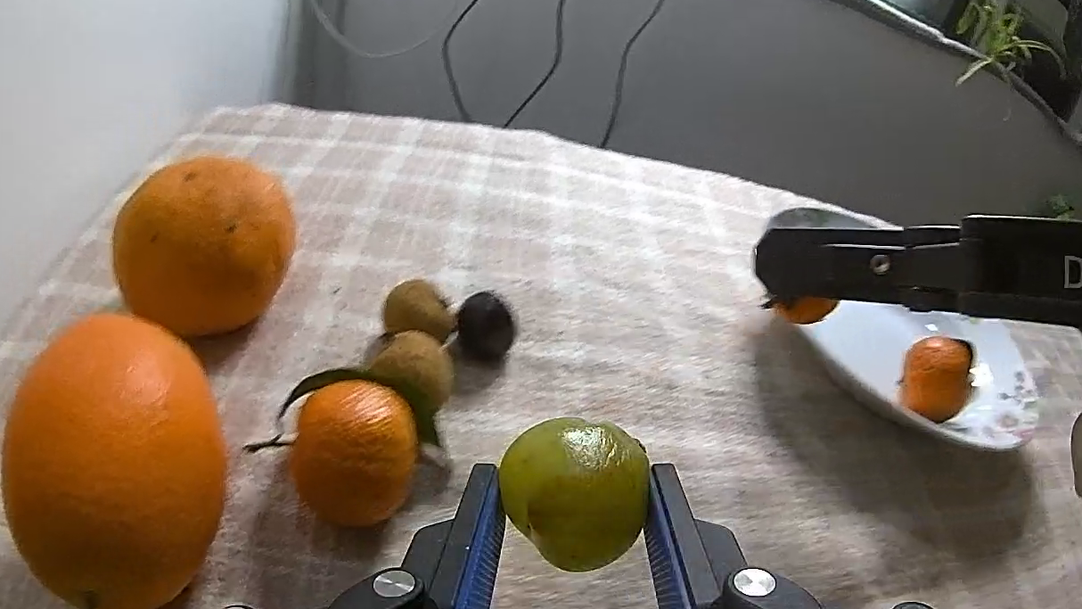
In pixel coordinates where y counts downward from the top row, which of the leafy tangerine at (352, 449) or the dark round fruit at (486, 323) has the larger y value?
The leafy tangerine

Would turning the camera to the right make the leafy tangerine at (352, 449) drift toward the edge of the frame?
Yes

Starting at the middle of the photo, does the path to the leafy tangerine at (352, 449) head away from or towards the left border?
Towards

